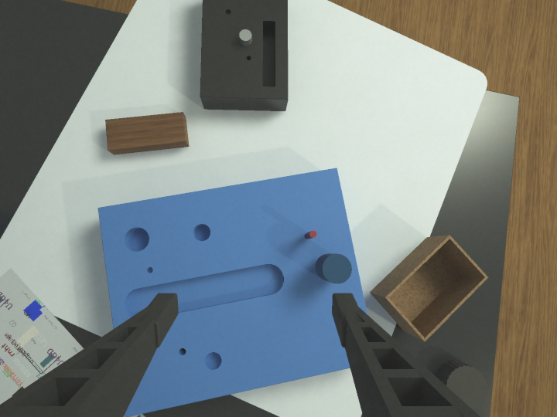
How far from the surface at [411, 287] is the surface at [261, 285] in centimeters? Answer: roughly 15 centimetres
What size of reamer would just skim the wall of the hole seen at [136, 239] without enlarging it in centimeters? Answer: roughly 2 centimetres
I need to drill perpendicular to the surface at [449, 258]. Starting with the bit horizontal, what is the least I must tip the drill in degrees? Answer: roughly 1 degree
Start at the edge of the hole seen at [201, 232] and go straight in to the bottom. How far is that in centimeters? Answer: roughly 1 centimetre
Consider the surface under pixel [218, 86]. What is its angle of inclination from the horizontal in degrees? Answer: roughly 0 degrees
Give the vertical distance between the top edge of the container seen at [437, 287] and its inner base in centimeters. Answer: roughly 4 centimetres
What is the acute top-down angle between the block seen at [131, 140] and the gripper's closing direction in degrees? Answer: roughly 8 degrees
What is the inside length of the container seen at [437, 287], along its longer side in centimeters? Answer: roughly 8 centimetres
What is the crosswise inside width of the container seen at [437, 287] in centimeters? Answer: roughly 5 centimetres
